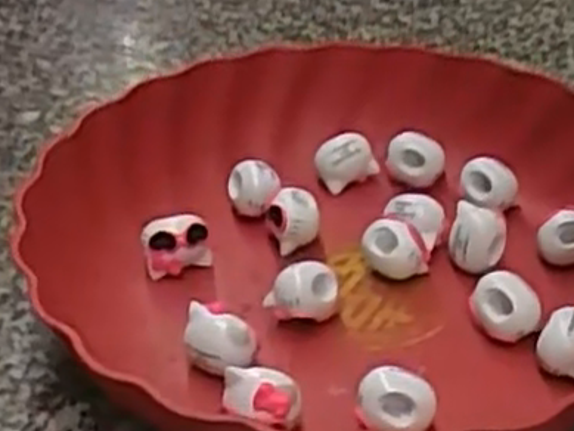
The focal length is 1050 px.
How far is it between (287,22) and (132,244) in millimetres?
265

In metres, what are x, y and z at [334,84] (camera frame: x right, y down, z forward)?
(0.022, -0.060, 0.479)

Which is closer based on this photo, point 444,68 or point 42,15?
point 444,68

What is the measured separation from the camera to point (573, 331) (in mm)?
353

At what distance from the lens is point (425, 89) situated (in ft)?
1.547

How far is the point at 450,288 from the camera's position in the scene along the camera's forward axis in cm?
40.6

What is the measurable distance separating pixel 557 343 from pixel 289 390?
95mm

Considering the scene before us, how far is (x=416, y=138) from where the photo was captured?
1.491 feet

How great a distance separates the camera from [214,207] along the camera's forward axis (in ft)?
1.468

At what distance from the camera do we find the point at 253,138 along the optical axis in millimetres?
470

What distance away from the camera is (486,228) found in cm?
40.3

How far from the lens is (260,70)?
1.570 ft

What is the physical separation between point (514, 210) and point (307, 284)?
0.393ft

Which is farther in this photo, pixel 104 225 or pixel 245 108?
pixel 245 108

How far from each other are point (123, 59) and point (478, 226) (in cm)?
26.9

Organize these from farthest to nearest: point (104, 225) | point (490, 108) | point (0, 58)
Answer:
point (0, 58), point (490, 108), point (104, 225)

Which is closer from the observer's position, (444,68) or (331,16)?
(444,68)

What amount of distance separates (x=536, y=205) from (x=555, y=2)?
244 millimetres

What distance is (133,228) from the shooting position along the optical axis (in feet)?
1.378

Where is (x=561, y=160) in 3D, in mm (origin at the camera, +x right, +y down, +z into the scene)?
(118, -24, 444)

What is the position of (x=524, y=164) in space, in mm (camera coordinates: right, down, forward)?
(104, -22, 454)

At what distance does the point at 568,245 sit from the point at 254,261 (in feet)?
0.430

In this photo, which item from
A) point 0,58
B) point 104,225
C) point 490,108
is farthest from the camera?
point 0,58
